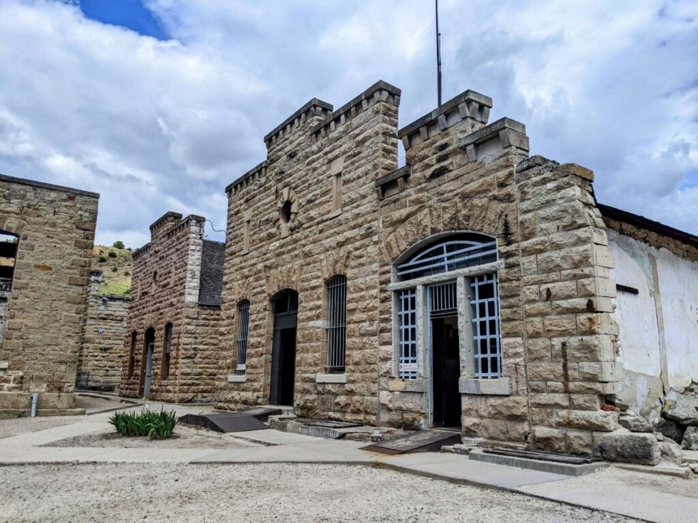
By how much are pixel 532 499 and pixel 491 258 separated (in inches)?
157

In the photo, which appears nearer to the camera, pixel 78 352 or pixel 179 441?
pixel 179 441

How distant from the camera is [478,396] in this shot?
780 cm

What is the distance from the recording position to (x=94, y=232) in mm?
14008

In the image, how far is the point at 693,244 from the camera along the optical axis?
31.6 ft

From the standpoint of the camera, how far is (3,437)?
30.0 feet

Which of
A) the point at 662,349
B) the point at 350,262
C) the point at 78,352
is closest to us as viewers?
the point at 662,349

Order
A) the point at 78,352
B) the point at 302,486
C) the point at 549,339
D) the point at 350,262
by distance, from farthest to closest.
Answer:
the point at 78,352
the point at 350,262
the point at 549,339
the point at 302,486

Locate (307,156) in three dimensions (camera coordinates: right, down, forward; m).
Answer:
(-0.97, -2.47, 12.88)

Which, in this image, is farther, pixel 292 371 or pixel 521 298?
pixel 292 371

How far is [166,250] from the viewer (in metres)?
21.3

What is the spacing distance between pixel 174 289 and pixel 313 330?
10.1m

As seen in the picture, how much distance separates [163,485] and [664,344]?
7446 millimetres

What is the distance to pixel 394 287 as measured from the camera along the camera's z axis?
9.66 m

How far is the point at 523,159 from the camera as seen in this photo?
7.94 meters

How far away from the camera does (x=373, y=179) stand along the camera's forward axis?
10.6m

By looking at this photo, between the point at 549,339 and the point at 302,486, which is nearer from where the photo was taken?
the point at 302,486

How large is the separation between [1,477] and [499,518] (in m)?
5.36

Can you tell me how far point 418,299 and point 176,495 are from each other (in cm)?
513

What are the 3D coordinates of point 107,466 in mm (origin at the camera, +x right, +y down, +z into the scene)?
(-2966, 2523, 6703)

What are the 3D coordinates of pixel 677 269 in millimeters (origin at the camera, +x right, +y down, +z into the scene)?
(5652, 135, 9383)

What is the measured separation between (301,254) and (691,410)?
7.86 metres

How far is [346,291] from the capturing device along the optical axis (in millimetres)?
10906
